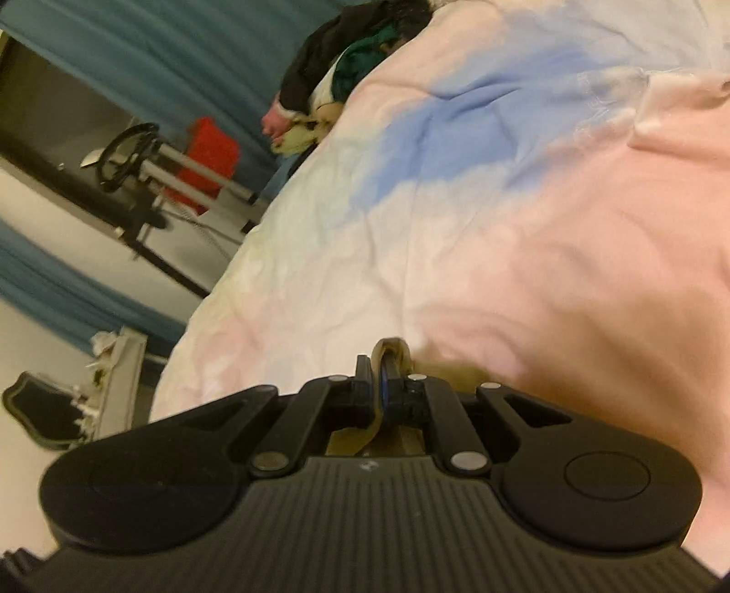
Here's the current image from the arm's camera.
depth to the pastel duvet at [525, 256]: 6.7 inches.
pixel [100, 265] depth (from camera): 56.6 inches.
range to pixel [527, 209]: 7.1 inches.
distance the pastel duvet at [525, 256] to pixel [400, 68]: 13.2 inches.
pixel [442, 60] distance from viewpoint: 12.3 inches.
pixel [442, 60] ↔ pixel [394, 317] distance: 11.5 inches.
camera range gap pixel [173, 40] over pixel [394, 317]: 27.6 inches.
